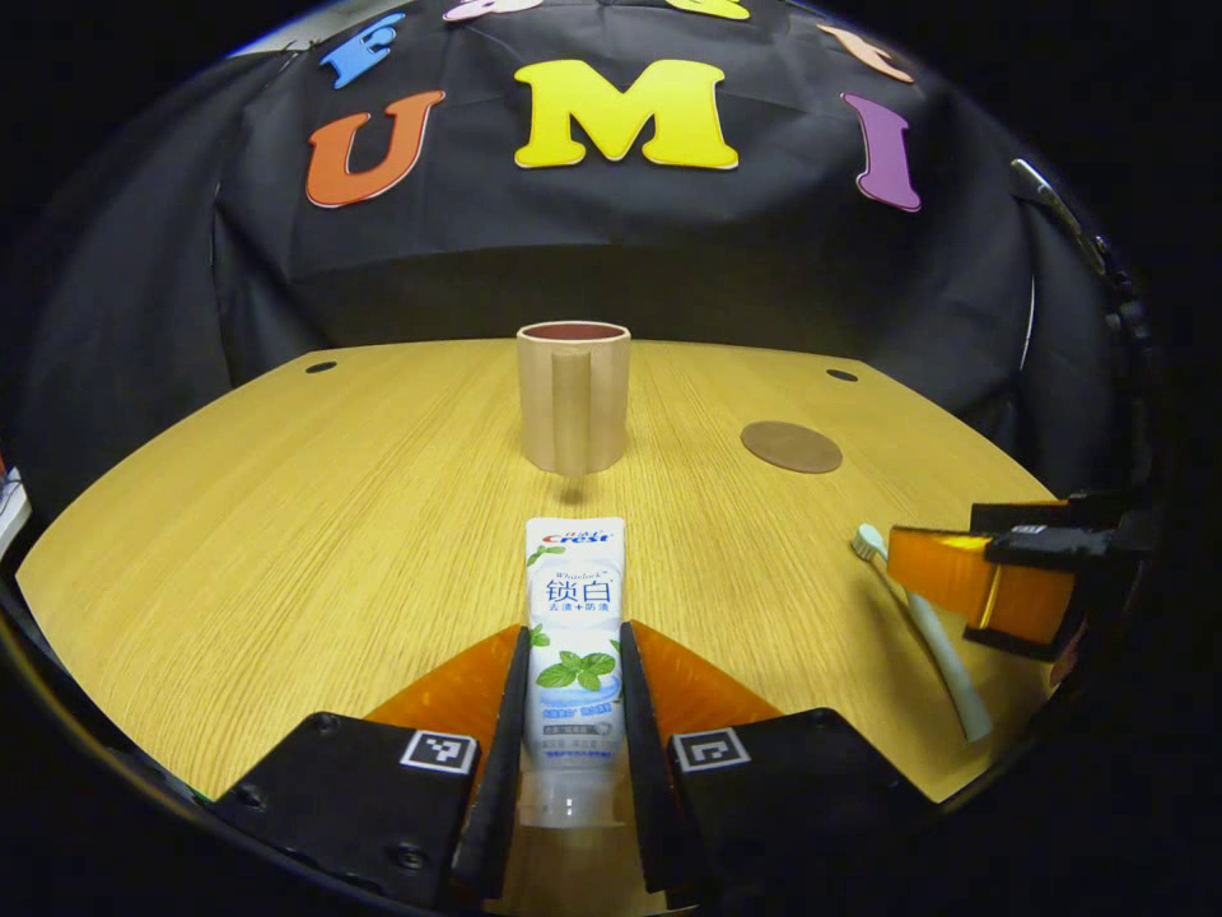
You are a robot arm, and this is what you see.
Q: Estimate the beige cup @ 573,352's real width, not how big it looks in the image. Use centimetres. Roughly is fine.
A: 7
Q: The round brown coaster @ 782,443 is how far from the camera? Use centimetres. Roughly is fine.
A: 30
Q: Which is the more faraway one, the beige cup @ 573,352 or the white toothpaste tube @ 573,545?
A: beige cup
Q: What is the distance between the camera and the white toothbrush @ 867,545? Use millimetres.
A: 178
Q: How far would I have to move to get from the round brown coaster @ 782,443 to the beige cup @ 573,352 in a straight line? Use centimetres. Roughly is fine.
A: 20
